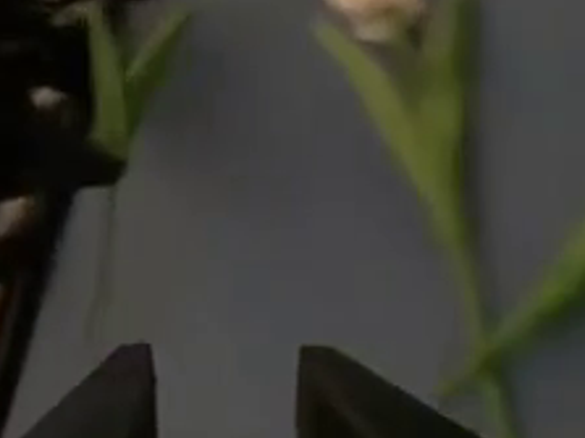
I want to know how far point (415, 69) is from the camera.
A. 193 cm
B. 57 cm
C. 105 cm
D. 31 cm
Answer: D
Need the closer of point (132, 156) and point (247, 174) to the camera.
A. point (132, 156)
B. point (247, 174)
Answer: B
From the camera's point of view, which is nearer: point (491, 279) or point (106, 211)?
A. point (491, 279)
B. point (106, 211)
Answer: A
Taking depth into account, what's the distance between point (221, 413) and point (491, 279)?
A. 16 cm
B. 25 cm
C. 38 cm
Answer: A
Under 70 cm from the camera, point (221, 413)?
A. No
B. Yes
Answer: B
